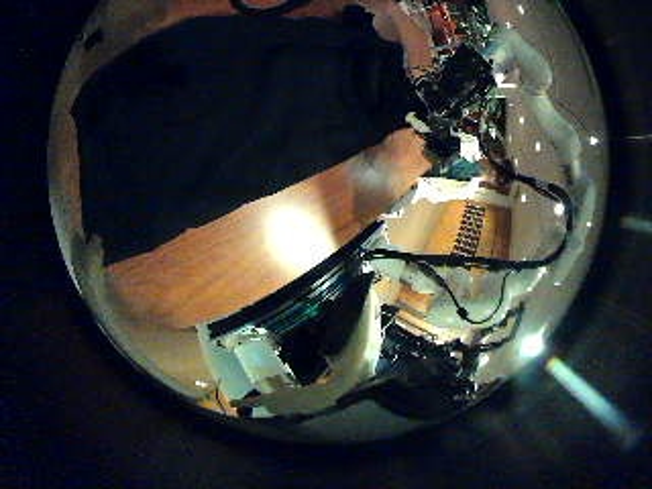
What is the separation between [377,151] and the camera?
0.30 m

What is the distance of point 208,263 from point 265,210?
0.10m

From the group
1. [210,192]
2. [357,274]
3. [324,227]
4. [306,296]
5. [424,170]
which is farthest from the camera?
[424,170]

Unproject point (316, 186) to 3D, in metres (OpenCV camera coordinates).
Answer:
(-0.016, 0.031, 0.218)

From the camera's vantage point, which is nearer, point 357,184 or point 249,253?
point 249,253

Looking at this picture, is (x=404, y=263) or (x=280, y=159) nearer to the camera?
(x=280, y=159)

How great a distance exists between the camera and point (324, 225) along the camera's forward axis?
23.6 centimetres

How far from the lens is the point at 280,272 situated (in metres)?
0.19

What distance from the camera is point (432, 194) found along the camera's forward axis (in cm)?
95.5

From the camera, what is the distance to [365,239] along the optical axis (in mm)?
413

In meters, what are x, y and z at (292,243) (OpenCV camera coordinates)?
(-0.051, 0.112, 0.202)

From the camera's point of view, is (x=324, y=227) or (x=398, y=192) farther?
(x=398, y=192)

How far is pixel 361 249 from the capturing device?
0.40 metres

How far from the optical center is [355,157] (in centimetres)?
26.3

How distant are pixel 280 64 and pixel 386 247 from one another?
0.52m

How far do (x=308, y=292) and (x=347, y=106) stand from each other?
1.340 feet

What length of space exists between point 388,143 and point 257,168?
27.8cm

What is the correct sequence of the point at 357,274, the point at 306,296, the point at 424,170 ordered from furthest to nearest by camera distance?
the point at 424,170 → the point at 357,274 → the point at 306,296

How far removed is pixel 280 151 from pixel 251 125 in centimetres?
4.0

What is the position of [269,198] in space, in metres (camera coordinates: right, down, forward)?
(-0.070, 0.040, 0.175)

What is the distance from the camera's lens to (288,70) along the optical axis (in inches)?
5.84

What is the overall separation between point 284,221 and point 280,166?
3.06 inches

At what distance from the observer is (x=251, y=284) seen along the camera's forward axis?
6.45 inches
